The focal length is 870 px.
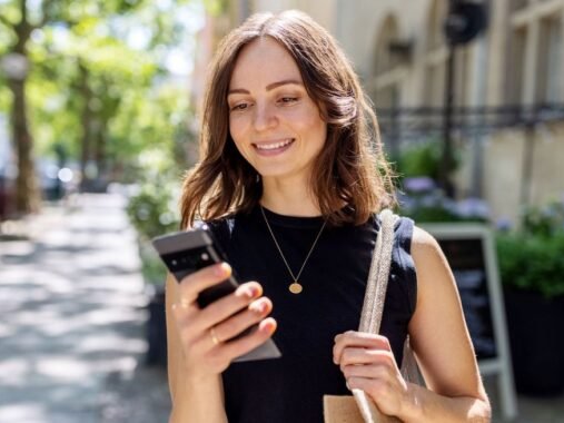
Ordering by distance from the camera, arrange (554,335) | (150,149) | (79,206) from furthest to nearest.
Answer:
(79,206)
(150,149)
(554,335)

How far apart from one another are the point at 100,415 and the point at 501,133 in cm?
626

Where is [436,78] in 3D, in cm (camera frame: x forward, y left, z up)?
(1311, -232, 199)

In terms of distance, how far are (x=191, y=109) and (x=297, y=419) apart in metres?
12.5

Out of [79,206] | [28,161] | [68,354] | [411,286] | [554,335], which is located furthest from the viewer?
[79,206]

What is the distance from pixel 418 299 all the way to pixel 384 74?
1425 cm

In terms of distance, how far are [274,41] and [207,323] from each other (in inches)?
24.5

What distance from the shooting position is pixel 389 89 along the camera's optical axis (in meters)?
15.7

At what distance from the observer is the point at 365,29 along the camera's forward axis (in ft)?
49.8

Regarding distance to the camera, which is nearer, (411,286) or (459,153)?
(411,286)

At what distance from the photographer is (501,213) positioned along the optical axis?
10.4 metres

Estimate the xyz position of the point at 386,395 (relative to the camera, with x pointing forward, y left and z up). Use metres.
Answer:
(1.51, -0.18, -0.32)

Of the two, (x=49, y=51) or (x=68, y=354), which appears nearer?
(x=68, y=354)

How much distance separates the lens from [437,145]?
35.3 ft

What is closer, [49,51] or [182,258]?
[182,258]

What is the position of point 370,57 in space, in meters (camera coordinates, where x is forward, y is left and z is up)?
(15.68, -1.60, 2.77)

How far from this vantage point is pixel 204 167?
6.16 feet

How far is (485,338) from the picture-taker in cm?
546

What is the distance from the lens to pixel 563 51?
29.9 ft

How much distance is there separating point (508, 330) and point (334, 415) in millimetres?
4576

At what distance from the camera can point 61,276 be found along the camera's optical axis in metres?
13.5

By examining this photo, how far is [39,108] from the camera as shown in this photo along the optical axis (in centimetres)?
4788

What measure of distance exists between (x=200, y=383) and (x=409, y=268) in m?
0.48
